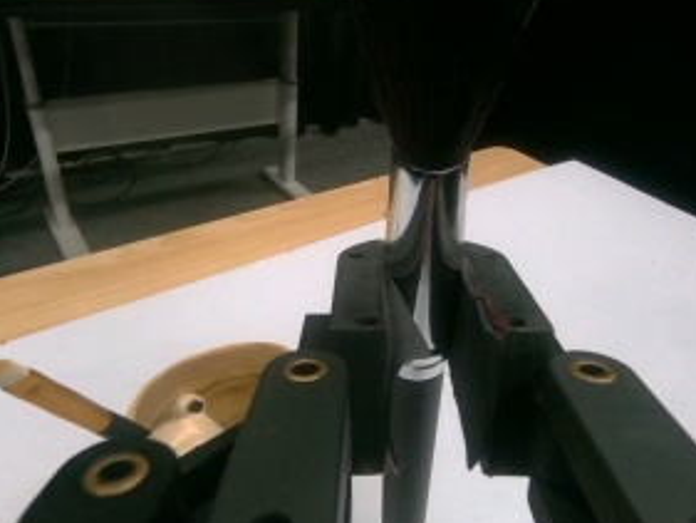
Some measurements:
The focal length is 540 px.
Operator: distance from camera to the light-tipped stick at 43,390? I need it in inches. Round it. Tell me briefly.
Robot: Maybe 5 inches.
Operator: Depth reading at the spot at pixel 417,85? I need it in inches. Round it. Tell me briefly.
Robot: Depth: 3 inches.
Operator: Where along the depth axis is the cup at 211,385, counting from the camera? I need it in inches. Round it. Answer in a sentence.
Robot: The cup at 211,385 sits about 9 inches away.
